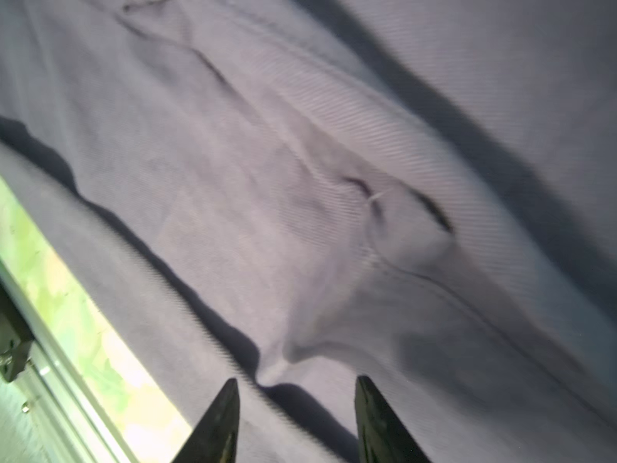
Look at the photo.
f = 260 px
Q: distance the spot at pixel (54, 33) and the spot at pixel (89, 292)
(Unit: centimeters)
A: approx. 16.2 centimeters
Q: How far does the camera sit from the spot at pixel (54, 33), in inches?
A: approx. 6.1 inches
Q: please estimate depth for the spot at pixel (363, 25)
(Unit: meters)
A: approx. 0.099 meters
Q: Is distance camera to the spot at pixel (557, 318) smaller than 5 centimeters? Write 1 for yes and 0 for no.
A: 0
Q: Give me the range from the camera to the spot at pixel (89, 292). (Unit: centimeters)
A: approx. 18.2 centimeters
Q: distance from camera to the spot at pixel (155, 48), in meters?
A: approx. 0.130 meters
